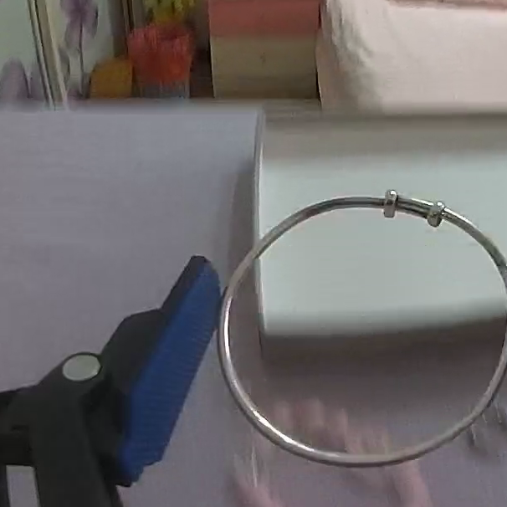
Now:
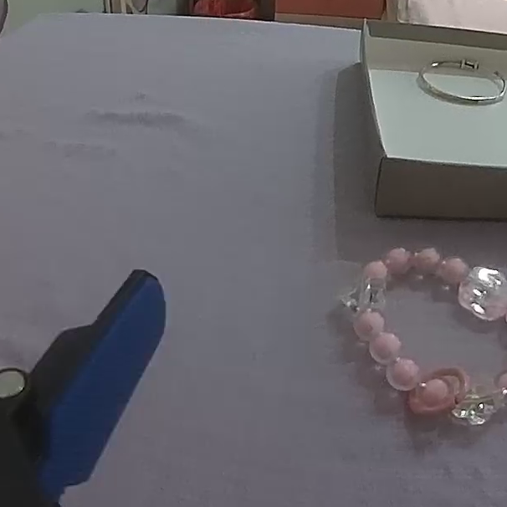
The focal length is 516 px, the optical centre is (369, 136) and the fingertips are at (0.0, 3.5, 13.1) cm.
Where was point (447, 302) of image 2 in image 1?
[332, 463]
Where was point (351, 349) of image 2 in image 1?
out of view
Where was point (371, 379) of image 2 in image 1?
out of view
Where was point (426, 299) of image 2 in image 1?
[311, 461]
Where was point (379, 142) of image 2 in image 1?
[259, 313]
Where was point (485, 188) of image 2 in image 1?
[364, 334]
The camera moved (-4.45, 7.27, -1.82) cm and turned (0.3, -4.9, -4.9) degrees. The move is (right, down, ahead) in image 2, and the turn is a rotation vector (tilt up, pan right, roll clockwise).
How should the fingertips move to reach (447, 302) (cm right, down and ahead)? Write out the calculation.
In image 1: (332, 463)
Lens distortion: too large to triangulate
Estimated depth ≈ 21.3 cm
Right of the camera ≈ 3.4 cm
Down from the camera ≈ 7.2 cm
Offset = (right, down, depth) − fingertips = (3.4, 7.2, 21.3) − (0.0, 3.5, 13.1) = (3.4, 3.7, 8.2) cm
Would the fingertips close on that exact spot? no
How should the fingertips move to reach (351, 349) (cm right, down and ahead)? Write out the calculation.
In image 1: out of view, so can't triangulate
Estimated depth ≈ 18.7 cm
Right of the camera ≈ -0.7 cm
Down from the camera ≈ 8.2 cm
Offset = (right, down, depth) − fingertips = (-0.7, 8.2, 18.7) − (0.0, 3.5, 13.1) = (-0.7, 4.7, 5.6) cm
Would the fingertips close on that exact spot? no
